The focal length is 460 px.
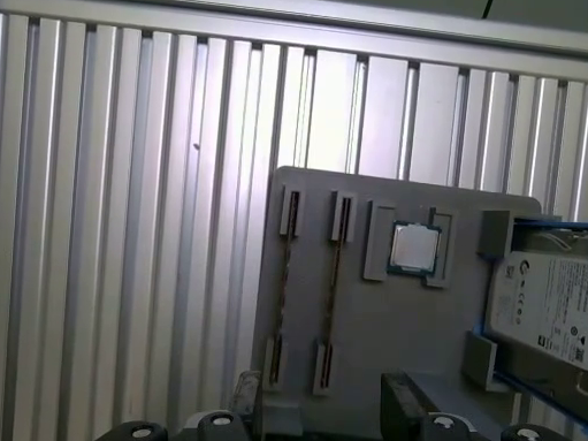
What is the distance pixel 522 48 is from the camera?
1.161 ft

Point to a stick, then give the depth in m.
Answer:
(331, 296), 0.332 m

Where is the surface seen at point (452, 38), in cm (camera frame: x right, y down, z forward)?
(12.0, -13.7, 35.0)

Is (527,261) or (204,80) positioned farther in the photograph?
(204,80)

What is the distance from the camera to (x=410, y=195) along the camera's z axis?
33.9cm

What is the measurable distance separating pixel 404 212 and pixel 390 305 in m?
0.070

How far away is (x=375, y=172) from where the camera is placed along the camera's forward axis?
34.4cm

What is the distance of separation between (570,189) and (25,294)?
422 millimetres

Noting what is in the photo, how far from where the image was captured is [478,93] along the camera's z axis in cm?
35.0

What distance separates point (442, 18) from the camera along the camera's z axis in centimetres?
34.7

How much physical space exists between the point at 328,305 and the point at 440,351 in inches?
3.69

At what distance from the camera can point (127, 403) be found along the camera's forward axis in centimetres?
33.3

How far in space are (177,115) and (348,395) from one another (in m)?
0.244

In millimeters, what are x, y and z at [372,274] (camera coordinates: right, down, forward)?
(56, 39, 327)

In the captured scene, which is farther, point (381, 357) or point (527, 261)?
point (381, 357)

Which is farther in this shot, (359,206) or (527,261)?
(359,206)

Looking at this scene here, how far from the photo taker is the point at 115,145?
33.3 centimetres

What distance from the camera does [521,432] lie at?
3.99 inches
